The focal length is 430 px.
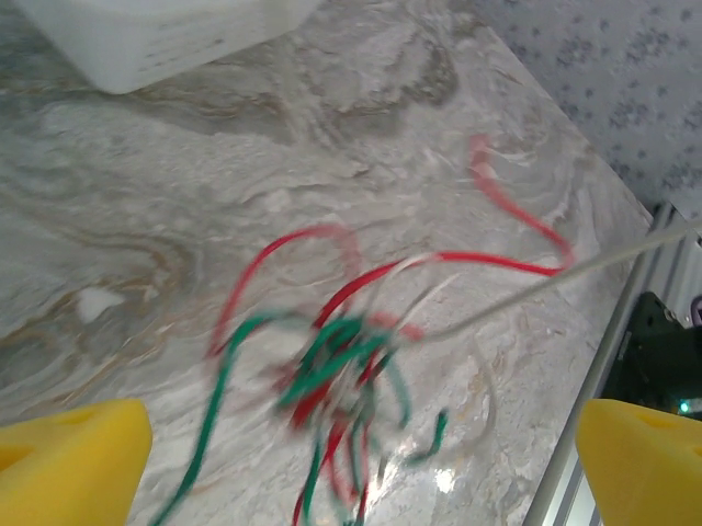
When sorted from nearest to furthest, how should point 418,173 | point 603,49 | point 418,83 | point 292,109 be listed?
point 292,109, point 418,173, point 418,83, point 603,49

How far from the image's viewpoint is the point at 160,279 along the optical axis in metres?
0.251

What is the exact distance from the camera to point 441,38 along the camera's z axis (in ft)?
1.651

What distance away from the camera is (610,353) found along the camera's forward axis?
417 mm

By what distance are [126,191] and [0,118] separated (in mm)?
77

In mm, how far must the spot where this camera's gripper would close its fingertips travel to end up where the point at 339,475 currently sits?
185

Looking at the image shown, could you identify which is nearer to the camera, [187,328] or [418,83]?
[187,328]

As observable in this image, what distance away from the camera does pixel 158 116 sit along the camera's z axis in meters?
0.292

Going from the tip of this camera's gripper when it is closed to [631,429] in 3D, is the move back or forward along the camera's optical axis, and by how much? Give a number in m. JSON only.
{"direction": "back", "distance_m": 0.017}

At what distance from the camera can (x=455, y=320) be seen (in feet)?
1.124

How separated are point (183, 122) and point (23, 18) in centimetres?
11.3

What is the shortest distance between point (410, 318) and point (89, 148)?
0.241 meters

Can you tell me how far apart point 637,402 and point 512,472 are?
0.546 feet

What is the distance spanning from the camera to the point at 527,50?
2.054 ft

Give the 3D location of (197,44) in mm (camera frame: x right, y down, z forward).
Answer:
(-101, -140, 272)

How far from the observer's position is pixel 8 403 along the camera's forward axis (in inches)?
7.79

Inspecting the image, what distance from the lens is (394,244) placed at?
1.129ft

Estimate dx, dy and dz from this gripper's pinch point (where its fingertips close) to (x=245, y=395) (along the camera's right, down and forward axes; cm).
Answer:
(-6.5, 4.1, 15.5)

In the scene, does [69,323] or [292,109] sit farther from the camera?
[292,109]

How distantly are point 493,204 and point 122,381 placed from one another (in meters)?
0.348

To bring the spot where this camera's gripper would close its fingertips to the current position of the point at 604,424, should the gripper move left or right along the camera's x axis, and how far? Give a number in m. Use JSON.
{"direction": "right", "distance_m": 0.048}

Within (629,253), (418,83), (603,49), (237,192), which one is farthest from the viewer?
(603,49)

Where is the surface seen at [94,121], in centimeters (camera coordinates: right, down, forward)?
(-16.6, -9.1, 27.0)

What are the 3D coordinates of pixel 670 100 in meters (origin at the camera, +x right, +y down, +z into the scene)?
(0.409, -0.213, 0.554)

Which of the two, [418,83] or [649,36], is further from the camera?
[649,36]

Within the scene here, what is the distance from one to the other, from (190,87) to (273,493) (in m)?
0.279

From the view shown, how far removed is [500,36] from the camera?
637 millimetres
